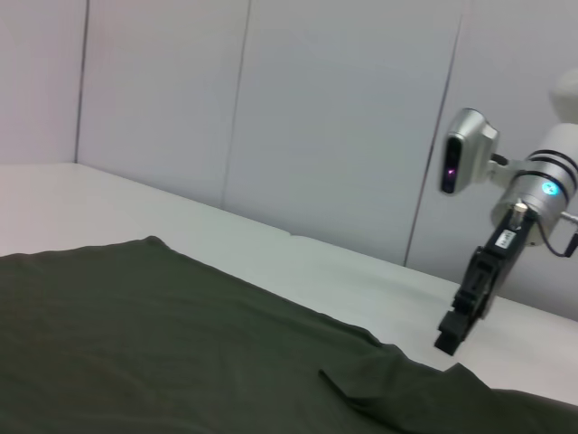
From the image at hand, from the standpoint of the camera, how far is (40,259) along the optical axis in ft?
2.069

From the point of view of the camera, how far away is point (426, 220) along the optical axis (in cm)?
89.1

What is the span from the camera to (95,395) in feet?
1.338

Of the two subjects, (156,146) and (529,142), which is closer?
(529,142)

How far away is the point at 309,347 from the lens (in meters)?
0.543

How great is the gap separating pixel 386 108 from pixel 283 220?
0.267 metres

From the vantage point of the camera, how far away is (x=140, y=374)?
0.444 meters

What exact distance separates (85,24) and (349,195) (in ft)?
2.085

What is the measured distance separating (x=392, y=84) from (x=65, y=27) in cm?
63.5

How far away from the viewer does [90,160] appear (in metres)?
1.166

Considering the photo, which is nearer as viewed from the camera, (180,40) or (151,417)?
(151,417)

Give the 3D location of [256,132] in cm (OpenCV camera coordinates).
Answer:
(-4.7, -15.8, 99.5)

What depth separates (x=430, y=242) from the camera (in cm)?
89.3

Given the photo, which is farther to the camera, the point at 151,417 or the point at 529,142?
the point at 529,142

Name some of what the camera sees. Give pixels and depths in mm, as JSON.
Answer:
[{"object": "cloth", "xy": [135, 344], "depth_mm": 491}, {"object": "grey panelled wall", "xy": [271, 108], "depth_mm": 976}]

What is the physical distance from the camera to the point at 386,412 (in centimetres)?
45.3

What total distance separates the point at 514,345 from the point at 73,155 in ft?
3.004

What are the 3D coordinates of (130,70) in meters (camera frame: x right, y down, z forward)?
(-0.299, -0.294, 1.089)
